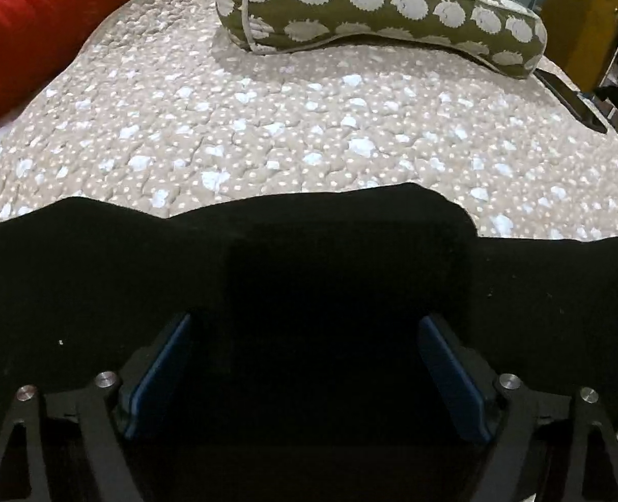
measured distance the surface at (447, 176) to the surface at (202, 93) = 19.5 centimetres
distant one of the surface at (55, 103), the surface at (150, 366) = the surface at (55, 103)
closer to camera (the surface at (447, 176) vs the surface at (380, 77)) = the surface at (447, 176)
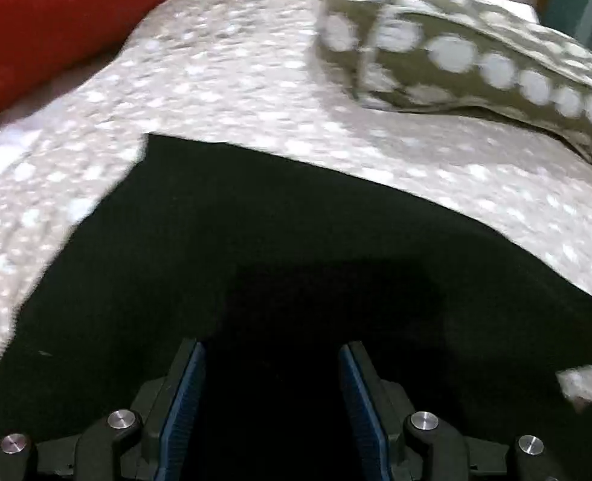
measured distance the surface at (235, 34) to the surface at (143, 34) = 10.5 centimetres
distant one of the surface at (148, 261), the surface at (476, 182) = the surface at (476, 182)
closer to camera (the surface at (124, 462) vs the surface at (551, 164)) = the surface at (124, 462)
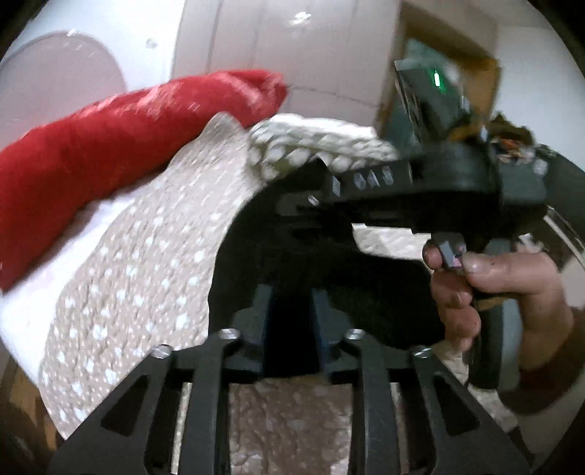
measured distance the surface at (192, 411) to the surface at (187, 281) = 21.5 centimetres
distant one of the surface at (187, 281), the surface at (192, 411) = the surface at (187, 281)
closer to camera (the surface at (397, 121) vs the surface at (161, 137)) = the surface at (161, 137)
